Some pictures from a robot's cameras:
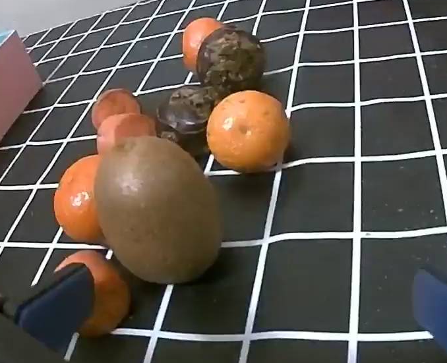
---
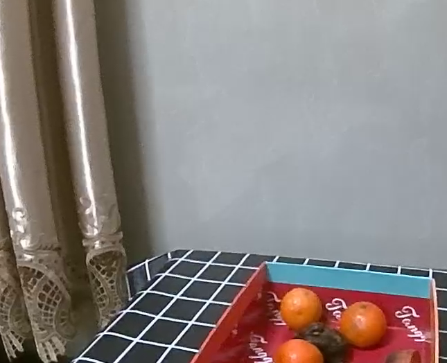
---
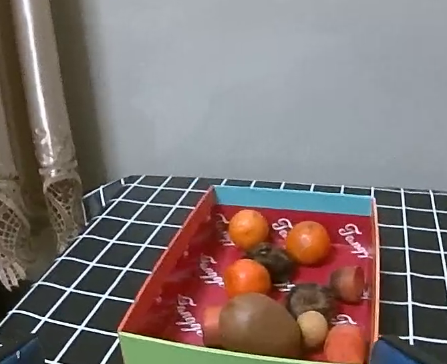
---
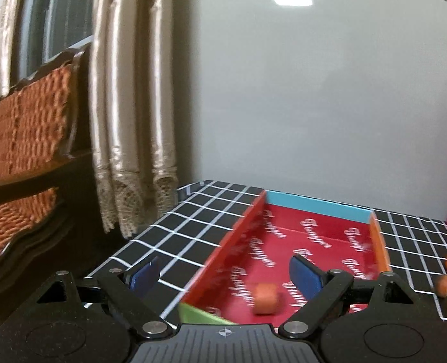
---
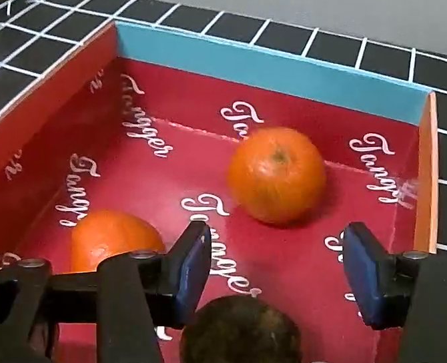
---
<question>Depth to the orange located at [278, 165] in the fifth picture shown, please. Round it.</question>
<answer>22 cm</answer>
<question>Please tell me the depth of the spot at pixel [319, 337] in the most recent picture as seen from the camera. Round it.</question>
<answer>19 cm</answer>
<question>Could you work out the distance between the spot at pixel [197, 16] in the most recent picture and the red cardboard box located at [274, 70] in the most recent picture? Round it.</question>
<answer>17 cm</answer>
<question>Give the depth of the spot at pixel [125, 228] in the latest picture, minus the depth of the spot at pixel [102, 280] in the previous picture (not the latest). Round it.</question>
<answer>10 cm</answer>
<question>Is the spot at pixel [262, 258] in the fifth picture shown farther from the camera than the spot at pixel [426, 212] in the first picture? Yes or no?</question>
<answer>Yes</answer>
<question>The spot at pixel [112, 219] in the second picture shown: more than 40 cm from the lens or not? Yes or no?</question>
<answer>Yes</answer>
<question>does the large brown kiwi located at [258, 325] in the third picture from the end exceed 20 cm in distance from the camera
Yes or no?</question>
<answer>Yes</answer>
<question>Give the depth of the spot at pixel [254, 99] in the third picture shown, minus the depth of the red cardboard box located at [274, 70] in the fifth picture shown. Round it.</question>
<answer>44 cm</answer>
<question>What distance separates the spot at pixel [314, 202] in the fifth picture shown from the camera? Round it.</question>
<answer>22 cm</answer>
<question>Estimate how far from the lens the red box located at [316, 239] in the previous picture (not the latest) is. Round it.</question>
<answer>33 cm</answer>
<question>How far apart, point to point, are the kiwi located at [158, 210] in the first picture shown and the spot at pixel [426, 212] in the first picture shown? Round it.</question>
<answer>10 cm</answer>
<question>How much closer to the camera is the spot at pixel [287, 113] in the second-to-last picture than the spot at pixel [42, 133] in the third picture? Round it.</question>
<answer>19 cm</answer>
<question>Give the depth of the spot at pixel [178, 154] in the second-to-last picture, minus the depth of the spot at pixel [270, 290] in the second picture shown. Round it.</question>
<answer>14 cm</answer>
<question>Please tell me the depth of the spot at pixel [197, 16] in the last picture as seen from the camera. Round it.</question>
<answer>38 cm</answer>
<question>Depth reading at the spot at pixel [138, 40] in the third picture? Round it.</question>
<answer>69 cm</answer>
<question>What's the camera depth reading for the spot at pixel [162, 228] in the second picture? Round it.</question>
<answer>78 cm</answer>
